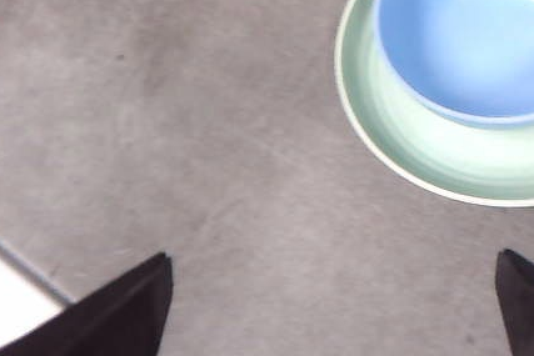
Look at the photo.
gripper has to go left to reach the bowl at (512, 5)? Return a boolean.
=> False
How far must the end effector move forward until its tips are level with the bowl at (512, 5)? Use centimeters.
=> 26.0 cm.
